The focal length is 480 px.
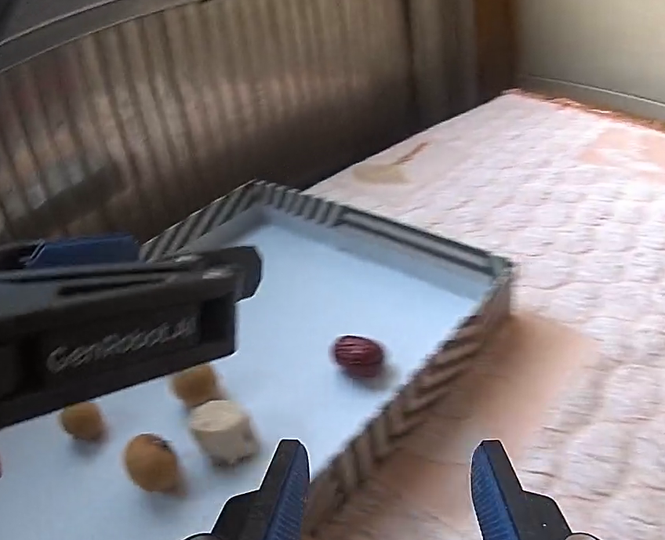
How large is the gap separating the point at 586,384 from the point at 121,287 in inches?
8.43

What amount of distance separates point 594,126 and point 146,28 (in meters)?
0.498

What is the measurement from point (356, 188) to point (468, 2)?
0.479m

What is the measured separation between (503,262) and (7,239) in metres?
0.387

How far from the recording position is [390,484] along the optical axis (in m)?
0.189

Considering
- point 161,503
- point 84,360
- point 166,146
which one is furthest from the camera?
point 166,146

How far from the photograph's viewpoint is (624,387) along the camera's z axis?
206mm

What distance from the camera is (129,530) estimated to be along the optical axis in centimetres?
18.5

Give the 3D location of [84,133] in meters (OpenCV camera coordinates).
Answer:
(-0.222, -0.127, 0.380)

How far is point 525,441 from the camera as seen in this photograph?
0.635 feet

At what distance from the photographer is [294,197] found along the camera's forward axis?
352 mm

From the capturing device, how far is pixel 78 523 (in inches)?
7.49

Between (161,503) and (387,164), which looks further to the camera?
(387,164)

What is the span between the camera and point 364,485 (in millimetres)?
191

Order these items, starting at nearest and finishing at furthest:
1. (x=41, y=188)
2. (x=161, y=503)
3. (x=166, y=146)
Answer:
1. (x=161, y=503)
2. (x=41, y=188)
3. (x=166, y=146)

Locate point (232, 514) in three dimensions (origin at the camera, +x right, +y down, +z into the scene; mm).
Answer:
(-21, 48, 86)

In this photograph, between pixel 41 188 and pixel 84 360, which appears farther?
pixel 41 188

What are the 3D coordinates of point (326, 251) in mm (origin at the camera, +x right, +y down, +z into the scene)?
(-4, -13, 342)

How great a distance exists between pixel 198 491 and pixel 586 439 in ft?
0.592

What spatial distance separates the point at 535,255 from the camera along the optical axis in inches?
12.13

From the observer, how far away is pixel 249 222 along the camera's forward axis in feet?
1.268

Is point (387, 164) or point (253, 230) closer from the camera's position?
point (253, 230)

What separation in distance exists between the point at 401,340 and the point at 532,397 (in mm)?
78
